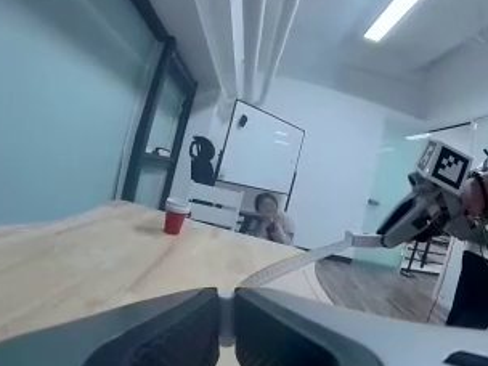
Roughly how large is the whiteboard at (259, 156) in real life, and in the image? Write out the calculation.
Actual size ≈ 87.2 cm
Edge pixels: (252, 185), (270, 114)
Size in the image = √((270 - 252)² + (185 - 114)²) = 73 px
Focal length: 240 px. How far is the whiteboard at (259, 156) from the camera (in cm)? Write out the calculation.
Depth = focal length × actual size / size in the image = 240 × 87.2 / 73 = 286.7 cm
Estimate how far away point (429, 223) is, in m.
0.31
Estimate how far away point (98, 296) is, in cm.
31.8
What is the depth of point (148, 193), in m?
2.18
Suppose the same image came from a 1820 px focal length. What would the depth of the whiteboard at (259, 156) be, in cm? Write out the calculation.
Depth = focal length × actual size / size in the image = 1820 × 87.2 / 73 = 2174.0 cm
